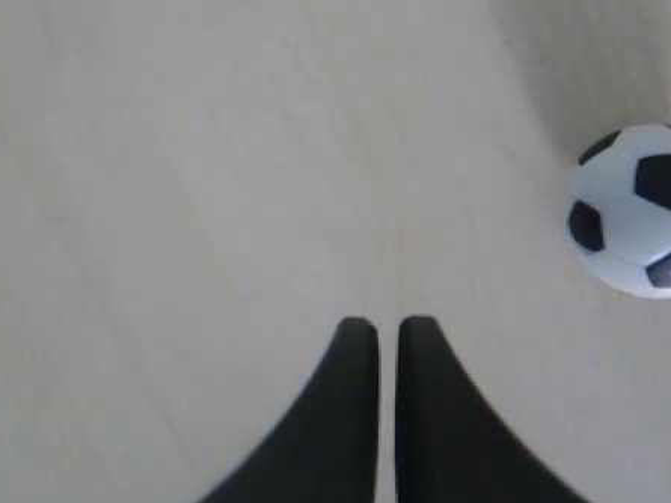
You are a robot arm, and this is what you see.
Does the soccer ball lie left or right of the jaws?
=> right
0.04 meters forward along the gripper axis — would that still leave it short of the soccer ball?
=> no
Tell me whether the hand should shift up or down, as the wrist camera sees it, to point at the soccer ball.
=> up
